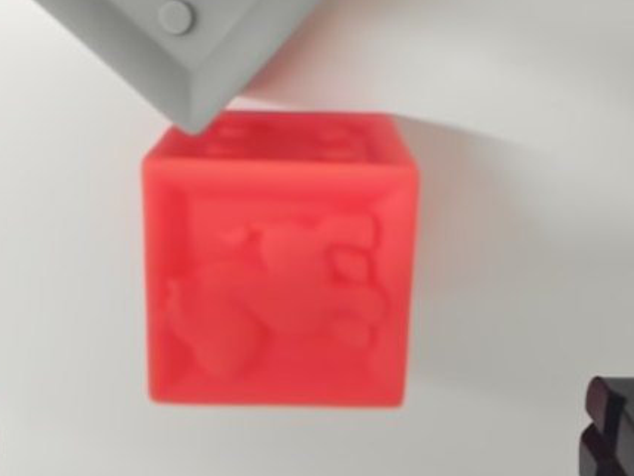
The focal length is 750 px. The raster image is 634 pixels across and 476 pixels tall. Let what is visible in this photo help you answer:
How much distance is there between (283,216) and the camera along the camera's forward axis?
0.489 feet

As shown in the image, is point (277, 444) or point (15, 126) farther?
point (277, 444)

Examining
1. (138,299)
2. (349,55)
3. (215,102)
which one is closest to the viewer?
(215,102)

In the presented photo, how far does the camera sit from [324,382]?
0.160 m

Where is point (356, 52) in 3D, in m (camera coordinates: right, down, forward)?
(0.010, -0.047, 0.187)

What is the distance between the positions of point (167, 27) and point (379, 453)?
0.146 m

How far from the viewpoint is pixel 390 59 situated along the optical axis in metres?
0.188

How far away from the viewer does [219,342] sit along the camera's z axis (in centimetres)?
15.6

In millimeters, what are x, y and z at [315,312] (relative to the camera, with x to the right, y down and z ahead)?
(0, 15, 156)

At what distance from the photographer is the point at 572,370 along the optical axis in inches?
8.66

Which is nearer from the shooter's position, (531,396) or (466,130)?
(466,130)

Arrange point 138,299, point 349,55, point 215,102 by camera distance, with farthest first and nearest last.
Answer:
point 138,299, point 349,55, point 215,102

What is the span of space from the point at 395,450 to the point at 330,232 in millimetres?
103

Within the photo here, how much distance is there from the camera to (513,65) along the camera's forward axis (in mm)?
189

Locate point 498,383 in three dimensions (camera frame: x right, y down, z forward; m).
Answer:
(0.053, 0.042, 0.221)

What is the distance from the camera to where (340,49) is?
0.187 metres

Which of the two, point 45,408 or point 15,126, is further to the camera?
point 45,408

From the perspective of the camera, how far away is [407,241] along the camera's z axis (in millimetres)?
150

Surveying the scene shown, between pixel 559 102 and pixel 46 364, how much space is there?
0.158m

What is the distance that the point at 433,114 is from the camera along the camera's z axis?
0.193 meters

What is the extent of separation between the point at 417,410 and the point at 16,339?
11.7cm

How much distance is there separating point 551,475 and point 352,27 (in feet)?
0.479
